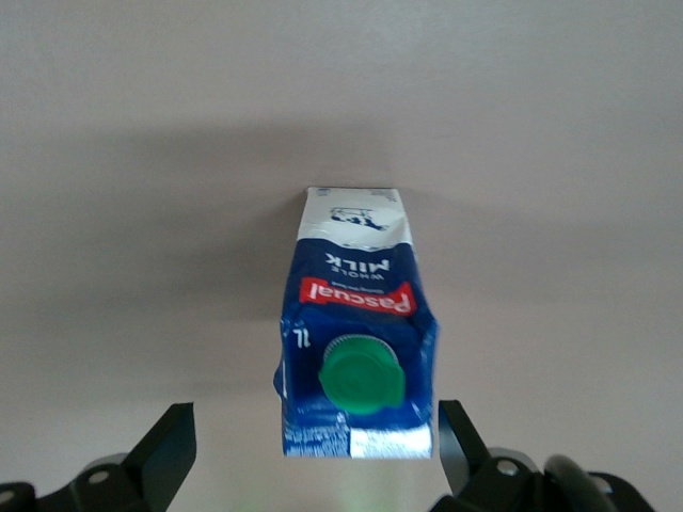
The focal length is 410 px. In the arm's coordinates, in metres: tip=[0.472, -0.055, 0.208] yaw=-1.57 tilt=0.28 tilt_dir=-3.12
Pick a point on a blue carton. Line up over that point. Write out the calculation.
Blue carton: at (358, 347)
Spot straight below the gripper: (318, 384)
Offset right in the image ≈ 0.017 m
Offset up in the image ≈ 0.017 m
Image right, in the arm's axes = (cos(yaw), sin(yaw)) = (cos(-1.57), sin(-1.57)) = (0.001, -1.000)
Image up, in the arm's axes = (-sin(yaw), cos(yaw)) = (1.000, 0.001)
Move = offset right * image right + offset up * image up = 0.017 * (0.001, -1.000) + 0.017 * (1.000, 0.001) = (0.017, -0.017) m
Goal = tip + move = (0.472, -0.055) + (0.017, -0.017) = (0.489, -0.072) m
Length of the move = sqrt(0.017^2 + (-0.017)^2) = 0.024 m
Lined up already (within 0.02 m)? 0.024 >= 0.02, so no
